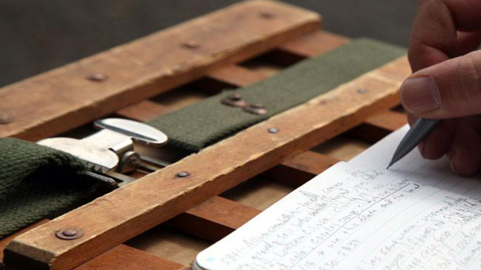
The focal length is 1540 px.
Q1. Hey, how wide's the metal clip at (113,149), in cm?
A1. 2.9 cm.

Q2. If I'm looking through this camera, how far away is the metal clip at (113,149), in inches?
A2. 26.1 in.

